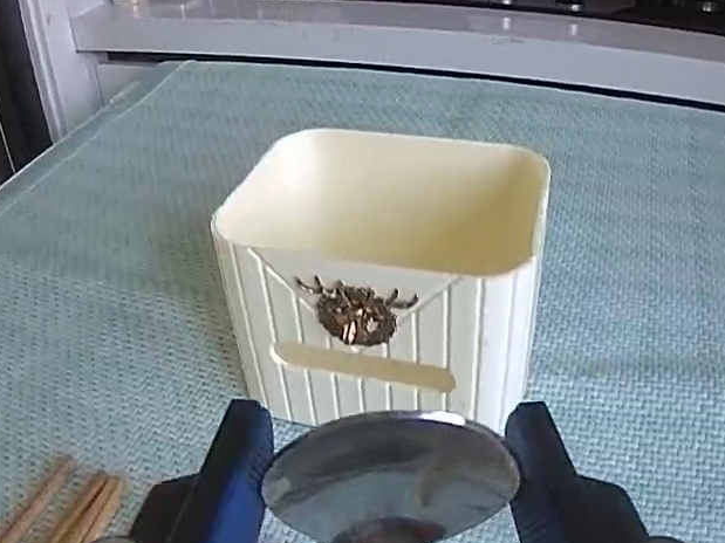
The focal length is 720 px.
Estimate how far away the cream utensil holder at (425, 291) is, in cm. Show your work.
Physical size ≈ 15.4 cm
Edges: (220, 269), (536, 291)
Size in pixels = √((536 − 220)² + (291 − 269)²) = 317 px
Distance = focal length × physical size ÷ size in pixels = 720 × 15.4 ÷ 317 = 35.0 cm
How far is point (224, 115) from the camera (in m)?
0.763
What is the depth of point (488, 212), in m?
0.426
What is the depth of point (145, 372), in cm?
44.7
